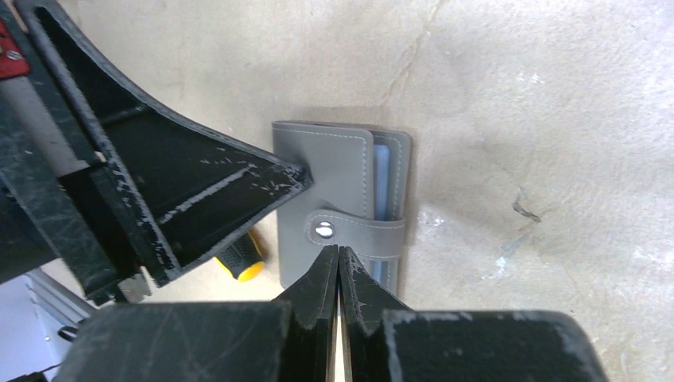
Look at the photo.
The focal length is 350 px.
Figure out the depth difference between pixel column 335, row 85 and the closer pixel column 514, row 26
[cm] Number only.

4.9

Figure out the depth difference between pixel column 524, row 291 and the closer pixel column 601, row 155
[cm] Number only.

2.9

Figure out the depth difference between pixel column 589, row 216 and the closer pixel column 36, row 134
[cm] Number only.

4.0

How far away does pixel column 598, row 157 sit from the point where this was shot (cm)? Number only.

13.1

